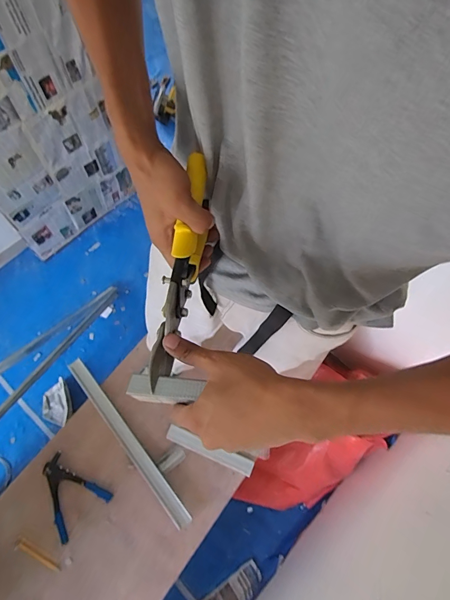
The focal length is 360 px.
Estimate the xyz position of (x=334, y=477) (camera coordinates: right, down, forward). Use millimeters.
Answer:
(528, 856, 1742)

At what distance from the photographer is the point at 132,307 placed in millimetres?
2253

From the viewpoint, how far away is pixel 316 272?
1.266 ft

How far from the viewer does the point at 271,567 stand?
1626 mm

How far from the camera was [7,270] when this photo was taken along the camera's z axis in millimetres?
2341

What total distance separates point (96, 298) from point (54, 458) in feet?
3.66

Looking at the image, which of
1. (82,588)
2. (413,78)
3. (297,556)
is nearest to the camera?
(413,78)

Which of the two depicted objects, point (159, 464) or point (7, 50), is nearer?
point (159, 464)

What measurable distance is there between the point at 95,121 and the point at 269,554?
234.5 cm

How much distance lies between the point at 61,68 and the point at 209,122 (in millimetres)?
1748

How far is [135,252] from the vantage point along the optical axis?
2.46 meters

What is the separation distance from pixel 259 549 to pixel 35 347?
1492mm

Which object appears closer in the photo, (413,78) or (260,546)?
(413,78)

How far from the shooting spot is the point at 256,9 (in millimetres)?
210

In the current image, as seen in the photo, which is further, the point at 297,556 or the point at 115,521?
the point at 297,556

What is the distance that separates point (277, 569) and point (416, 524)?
84.3 cm

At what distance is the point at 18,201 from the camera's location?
75.87 inches

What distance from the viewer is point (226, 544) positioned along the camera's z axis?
5.760ft

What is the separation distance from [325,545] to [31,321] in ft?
6.34

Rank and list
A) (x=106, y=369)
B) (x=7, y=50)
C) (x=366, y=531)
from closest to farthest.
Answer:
(x=366, y=531) → (x=7, y=50) → (x=106, y=369)

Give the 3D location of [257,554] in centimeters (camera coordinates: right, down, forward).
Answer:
(15.2, 119.2, 169.2)

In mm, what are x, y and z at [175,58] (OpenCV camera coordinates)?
(-46, -221, 332)

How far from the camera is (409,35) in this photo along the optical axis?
17.5cm
